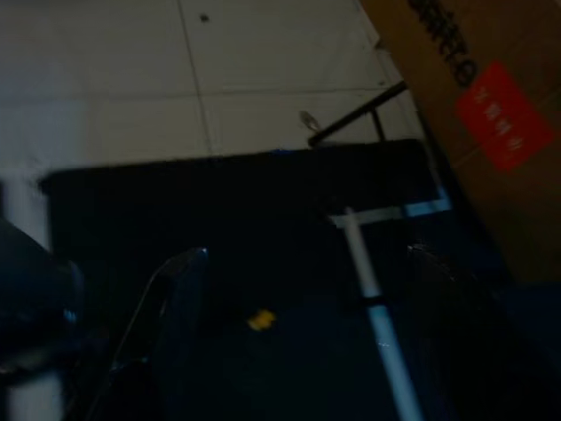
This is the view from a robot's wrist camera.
Query: At what distance from the camera does the small yellow scrap at <260, 319> appear? Reply in plain English.
Result: 70.7 cm or so.
Query: What's the depth to the surface at <190, 257>? Reply in plain English.
Result: I'd estimate 9.9 cm.
Query: The surface at <89, 97> or the surface at <413, 43>: which one is nearer the camera? Reply in plain English.
Result: The surface at <413, 43>, by the look of it.
